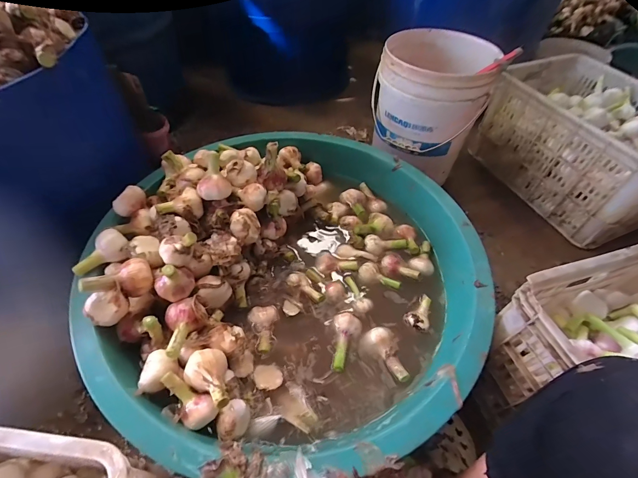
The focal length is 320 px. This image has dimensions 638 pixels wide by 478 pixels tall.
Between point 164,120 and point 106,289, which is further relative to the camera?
point 164,120

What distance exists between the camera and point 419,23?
1207 millimetres

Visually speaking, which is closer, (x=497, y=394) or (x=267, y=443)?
(x=267, y=443)

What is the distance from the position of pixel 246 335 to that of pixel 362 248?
32.0 cm

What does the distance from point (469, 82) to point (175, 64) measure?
39.03 inches

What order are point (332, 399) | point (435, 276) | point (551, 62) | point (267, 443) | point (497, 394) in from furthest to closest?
point (551, 62), point (435, 276), point (497, 394), point (332, 399), point (267, 443)

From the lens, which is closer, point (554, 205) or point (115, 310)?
point (115, 310)

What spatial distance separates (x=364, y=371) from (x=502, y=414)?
28.9cm

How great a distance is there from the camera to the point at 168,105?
1.20 metres

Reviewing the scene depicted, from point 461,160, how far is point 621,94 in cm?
55.3

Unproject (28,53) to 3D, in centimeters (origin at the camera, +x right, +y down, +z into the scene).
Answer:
(-46.7, -29.8, 52.1)

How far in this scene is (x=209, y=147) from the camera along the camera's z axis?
0.81 meters

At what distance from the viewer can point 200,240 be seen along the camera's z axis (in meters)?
0.60

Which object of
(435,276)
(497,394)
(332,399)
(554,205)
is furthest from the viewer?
(554,205)

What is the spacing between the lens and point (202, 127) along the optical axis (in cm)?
134.3

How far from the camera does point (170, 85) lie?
3.867ft

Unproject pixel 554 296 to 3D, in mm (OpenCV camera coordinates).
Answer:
(413, 102, 570)

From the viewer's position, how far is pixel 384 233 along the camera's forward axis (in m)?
0.81

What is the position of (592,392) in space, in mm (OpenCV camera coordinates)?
(265, 149, 314)

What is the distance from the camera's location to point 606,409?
0.982ft

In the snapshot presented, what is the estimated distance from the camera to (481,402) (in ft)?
2.14

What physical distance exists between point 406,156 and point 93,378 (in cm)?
89.7

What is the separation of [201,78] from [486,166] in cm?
135.6
